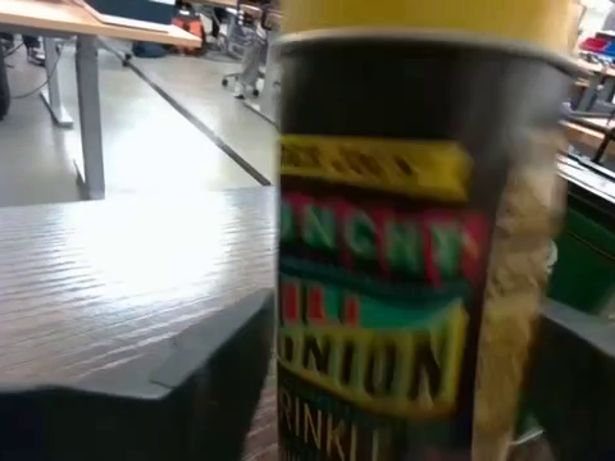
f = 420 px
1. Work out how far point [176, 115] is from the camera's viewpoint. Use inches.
124.3 inches
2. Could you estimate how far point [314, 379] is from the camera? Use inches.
3.1 inches
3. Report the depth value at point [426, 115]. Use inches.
2.4 inches
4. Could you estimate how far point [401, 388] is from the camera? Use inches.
2.8 inches
